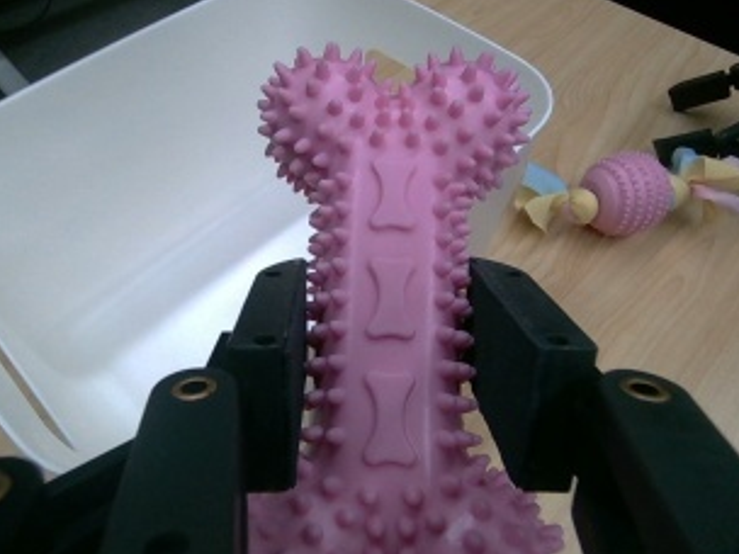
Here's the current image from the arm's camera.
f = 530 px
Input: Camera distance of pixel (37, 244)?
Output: About 266 millimetres
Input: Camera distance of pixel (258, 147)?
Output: About 355 millimetres
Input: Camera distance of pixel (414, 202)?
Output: About 88 millimetres
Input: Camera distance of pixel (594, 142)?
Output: About 441 millimetres
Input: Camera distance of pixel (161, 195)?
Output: About 318 millimetres
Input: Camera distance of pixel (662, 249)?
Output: About 386 millimetres
